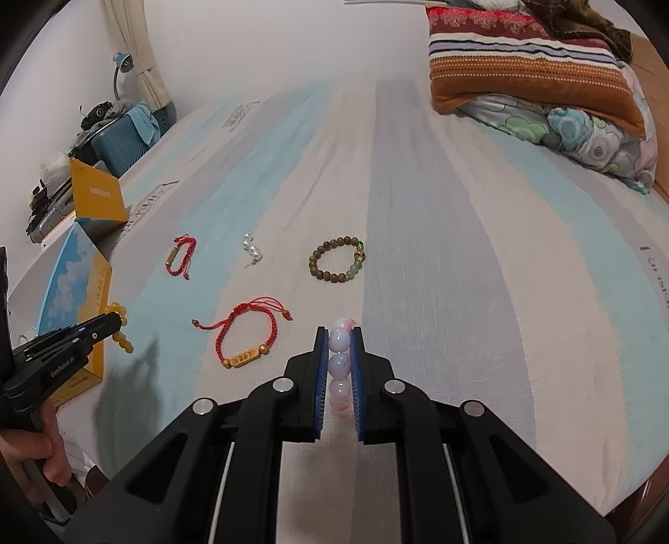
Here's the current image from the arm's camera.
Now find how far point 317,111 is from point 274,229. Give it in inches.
22.7
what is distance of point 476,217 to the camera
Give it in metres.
0.296
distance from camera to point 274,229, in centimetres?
32.1
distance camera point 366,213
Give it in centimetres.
32.0
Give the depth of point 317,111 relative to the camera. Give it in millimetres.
685
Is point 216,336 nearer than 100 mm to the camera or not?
No.
